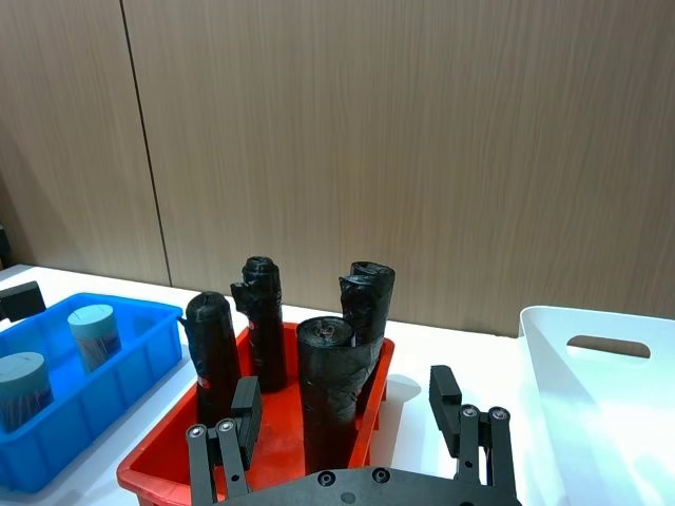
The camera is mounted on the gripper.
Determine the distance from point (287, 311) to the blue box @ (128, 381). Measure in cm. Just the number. 27.4
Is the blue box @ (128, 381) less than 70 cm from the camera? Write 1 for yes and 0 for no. 1
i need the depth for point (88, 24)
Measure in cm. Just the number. 62.5
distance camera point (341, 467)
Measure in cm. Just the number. 33.9
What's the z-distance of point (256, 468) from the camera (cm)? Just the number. 39.2
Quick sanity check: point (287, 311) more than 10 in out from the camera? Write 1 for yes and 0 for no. 1
